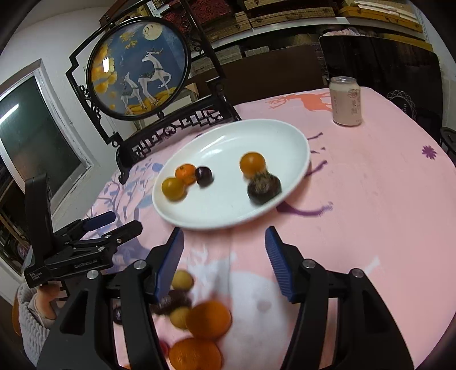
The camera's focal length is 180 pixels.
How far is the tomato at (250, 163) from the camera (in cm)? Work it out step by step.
Real span ≈ 3.6 cm
Edge pixels: (240, 170), (263, 157)
Apparent span = sqrt((263 - 240)^2 + (170 - 157)^2) = 26 px
Distance = focal length * real span / apparent span = 180 * 3.6 / 26 = 24.9 cm
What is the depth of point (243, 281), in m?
0.155
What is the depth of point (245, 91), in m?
1.016
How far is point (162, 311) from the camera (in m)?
0.130
